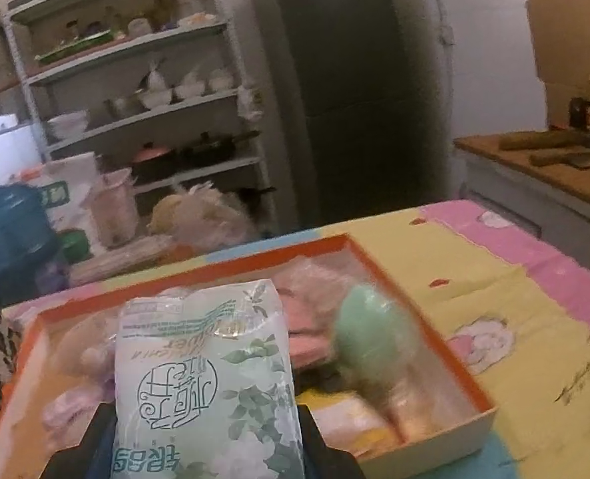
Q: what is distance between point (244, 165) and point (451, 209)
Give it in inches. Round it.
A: 61 in
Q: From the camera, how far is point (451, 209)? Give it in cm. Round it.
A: 49 cm
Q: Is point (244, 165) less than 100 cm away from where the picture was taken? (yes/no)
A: no
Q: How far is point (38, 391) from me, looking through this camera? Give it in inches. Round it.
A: 10 in
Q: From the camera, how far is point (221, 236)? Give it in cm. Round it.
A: 106 cm
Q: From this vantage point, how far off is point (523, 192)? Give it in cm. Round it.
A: 86 cm
